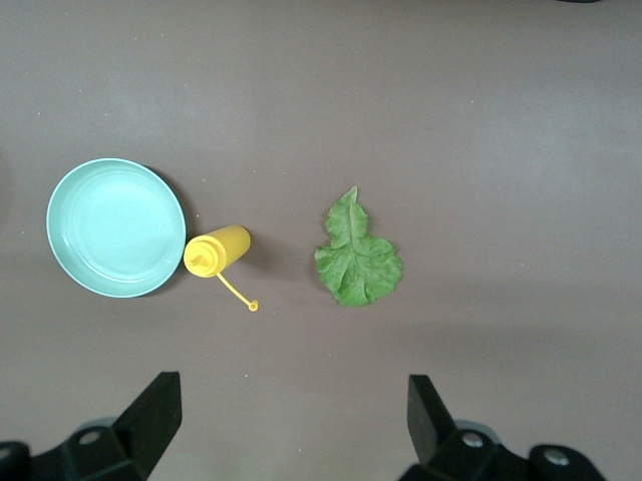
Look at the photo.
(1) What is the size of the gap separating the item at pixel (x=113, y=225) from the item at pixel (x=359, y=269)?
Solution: 185 millimeters
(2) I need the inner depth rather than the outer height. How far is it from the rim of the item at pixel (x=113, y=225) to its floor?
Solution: 19 millimeters
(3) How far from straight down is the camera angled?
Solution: 9°
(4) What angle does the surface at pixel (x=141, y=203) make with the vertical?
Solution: 88°
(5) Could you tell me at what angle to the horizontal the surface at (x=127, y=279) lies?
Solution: 26°
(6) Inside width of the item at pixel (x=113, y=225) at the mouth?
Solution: 187 millimeters
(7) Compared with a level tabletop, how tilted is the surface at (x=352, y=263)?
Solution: 3°
